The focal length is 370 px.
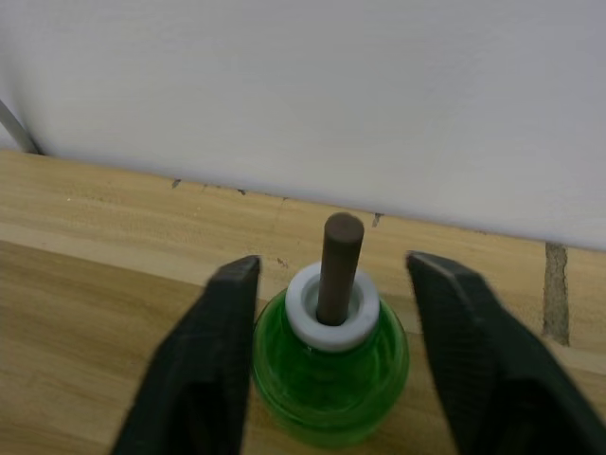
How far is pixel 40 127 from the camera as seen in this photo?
0.241 metres

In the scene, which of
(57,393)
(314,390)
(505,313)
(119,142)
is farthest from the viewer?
(119,142)

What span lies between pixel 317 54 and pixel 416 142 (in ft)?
0.195

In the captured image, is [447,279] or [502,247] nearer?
[447,279]

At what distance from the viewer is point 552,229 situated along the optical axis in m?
0.179

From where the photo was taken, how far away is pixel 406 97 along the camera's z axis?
0.159 metres

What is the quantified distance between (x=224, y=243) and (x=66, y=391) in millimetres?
86

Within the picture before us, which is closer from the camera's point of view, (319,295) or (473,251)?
(319,295)

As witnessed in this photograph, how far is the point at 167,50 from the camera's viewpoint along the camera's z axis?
6.97 inches

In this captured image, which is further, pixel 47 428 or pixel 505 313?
pixel 47 428

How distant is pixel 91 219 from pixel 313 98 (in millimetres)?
131

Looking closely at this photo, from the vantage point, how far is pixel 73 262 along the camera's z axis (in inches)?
6.82

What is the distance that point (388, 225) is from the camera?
0.630 feet

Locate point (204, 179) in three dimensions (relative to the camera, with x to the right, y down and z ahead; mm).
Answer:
(-61, -28, 231)

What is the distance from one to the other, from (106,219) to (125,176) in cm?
3.4

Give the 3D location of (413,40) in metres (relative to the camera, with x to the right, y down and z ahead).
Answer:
(0.043, -0.072, 0.143)

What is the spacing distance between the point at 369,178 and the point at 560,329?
0.106 meters

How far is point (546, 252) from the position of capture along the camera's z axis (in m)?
0.178

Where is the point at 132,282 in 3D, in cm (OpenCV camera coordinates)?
(-7.6, 2.6, 16.5)

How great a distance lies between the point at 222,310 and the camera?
0.070 metres

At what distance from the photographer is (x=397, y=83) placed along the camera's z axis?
156mm

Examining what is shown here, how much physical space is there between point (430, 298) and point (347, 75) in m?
0.114

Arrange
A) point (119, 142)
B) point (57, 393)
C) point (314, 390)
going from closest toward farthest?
point (314, 390) → point (57, 393) → point (119, 142)
